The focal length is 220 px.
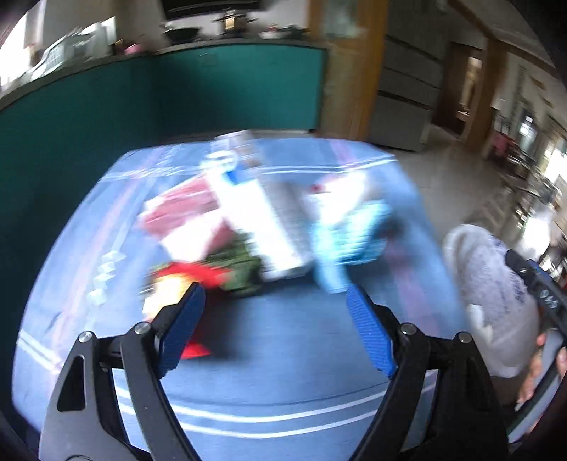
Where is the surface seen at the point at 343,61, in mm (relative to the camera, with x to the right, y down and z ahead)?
(446, -1073, 1044)

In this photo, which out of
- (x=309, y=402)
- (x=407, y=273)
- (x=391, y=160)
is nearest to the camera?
(x=309, y=402)

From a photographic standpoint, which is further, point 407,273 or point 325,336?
point 407,273

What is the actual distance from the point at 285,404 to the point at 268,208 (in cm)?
15.5

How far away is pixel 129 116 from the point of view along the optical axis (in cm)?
96.6

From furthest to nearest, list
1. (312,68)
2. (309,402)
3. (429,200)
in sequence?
(312,68) → (429,200) → (309,402)

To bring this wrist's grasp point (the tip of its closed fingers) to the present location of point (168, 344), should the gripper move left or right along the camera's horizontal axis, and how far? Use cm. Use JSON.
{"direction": "left", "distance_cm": 4.0}

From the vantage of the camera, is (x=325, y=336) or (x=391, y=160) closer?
(x=325, y=336)

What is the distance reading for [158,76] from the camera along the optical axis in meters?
1.176

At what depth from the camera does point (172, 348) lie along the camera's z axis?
0.068 m

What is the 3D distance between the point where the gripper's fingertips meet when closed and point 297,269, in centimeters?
3.8

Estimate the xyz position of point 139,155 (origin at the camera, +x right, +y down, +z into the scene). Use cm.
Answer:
(-28.4, -15.5, 37.7)

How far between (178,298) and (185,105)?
1.726m

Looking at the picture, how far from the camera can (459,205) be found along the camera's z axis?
120.3cm

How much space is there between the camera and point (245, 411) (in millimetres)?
115

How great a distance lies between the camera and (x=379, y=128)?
1550 mm

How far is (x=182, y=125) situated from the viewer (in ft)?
4.977

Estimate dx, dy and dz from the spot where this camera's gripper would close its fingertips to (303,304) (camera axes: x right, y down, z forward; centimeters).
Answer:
(2.5, 3.1, 5.0)

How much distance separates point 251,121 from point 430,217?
1.481 m

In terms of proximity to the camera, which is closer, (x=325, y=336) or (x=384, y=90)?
(x=325, y=336)

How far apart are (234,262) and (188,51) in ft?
5.598

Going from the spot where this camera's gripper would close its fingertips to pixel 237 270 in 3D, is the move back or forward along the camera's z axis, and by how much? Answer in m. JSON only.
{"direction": "forward", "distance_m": 0.042}

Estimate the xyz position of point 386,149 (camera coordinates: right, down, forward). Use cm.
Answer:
(101.3, -71.0, 168.9)

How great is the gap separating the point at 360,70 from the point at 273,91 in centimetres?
75.4

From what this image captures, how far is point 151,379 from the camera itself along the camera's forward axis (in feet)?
0.148

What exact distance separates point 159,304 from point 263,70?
1.688 m

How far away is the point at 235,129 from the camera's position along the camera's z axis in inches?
64.28
